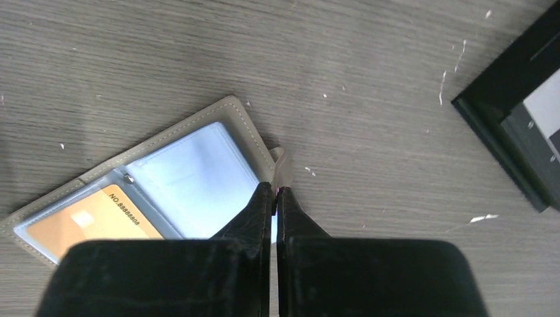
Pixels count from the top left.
Prompt: I'd like the distance from the camera to point (302,77). (Unit: inches) Just the number.
Response: 6.4

Prompt: Work out how far point (234,174) is from point (351,113). (Unit: inches) Just the number.
Response: 3.2

Prompt: depth of point (346,61)
(Unit: inches) Just the number.
Response: 6.4

Prompt: Estimate depth: point (145,118). (Unit: inches) Just the number.
Response: 6.2

Prompt: Pick the nearer of point (112,109) and point (351,113).
Response: point (112,109)

Prompt: Judging from the image, how far is point (346,61) from point (322,50)? (Unit: inches) Just the number.
Response: 0.6

Prompt: what depth is point (234,174) at
(Unit: inches) Just the number.
Response: 6.7

Prompt: What's the depth of point (322,50) in this frame? (Unit: inches) Just the number.
Response: 6.2

